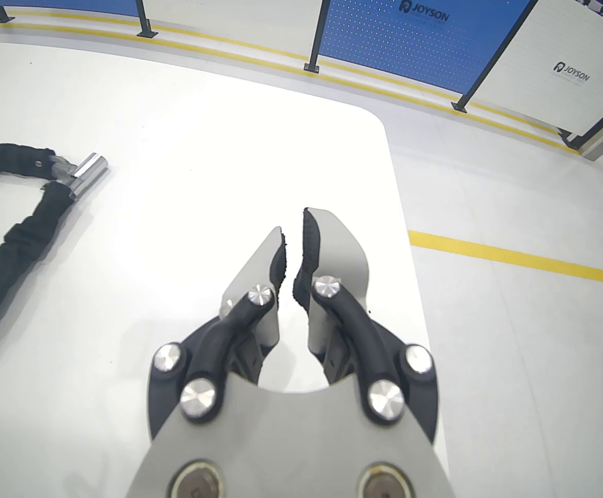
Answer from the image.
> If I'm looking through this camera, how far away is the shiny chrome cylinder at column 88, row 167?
Approx. 0.23 meters.
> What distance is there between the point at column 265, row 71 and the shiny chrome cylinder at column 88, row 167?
Approx. 2.17 meters.
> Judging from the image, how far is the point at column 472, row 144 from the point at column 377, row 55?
Approx. 1.09 meters.
